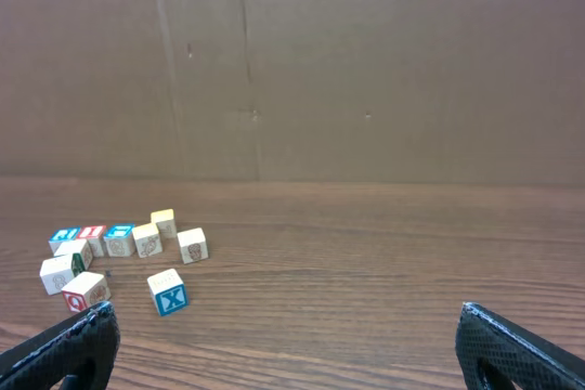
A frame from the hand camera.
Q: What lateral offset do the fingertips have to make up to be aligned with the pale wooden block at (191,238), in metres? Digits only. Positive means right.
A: -0.117
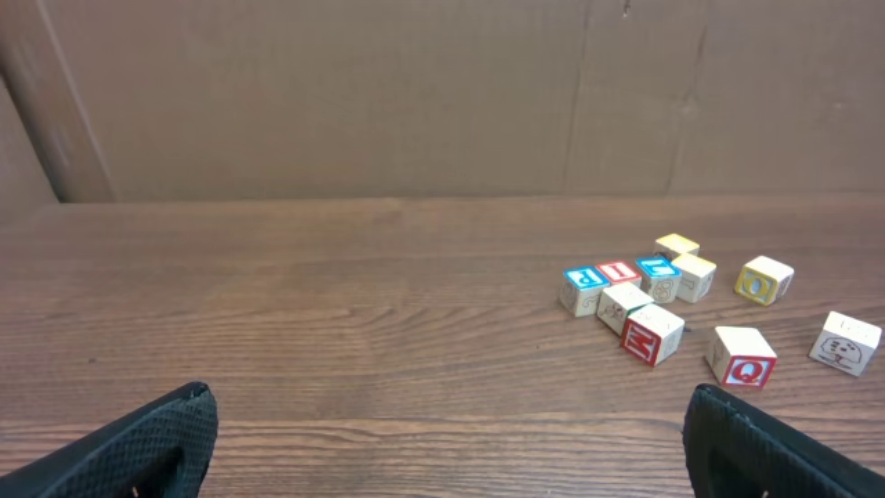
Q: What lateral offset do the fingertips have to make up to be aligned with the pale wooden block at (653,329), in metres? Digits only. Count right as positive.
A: +0.154
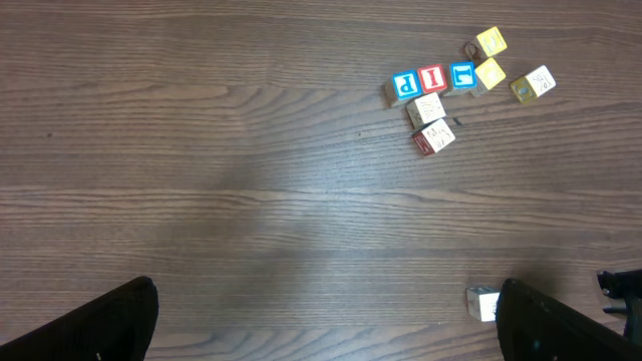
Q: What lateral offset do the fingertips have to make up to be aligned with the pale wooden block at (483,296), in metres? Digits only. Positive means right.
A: +0.183
